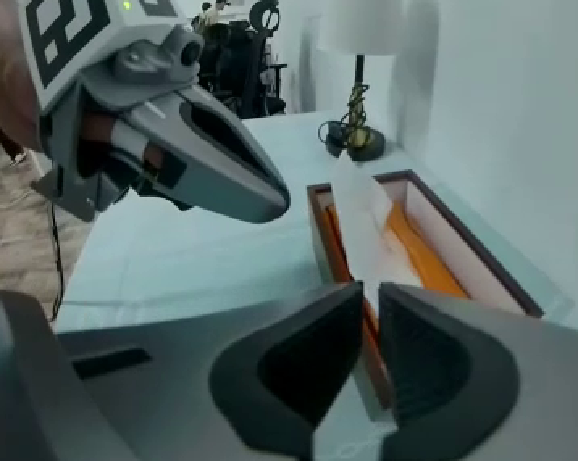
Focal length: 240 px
1. Which sits closer to the camera, the spot at pixel (265, 160) or the spot at pixel (162, 120), in this frame? Answer in JSON.
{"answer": "spot at pixel (162, 120)"}
2. State how much farther from the camera the spot at pixel (433, 41) is than the spot at pixel (540, 126). Report lengths in inches. Answer in JSON.
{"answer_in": 4.4}
3. I want to know how far the spot at pixel (399, 142) is from the spot at pixel (173, 287). Report lengths in inches. Answer in JSON.
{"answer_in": 19.5}
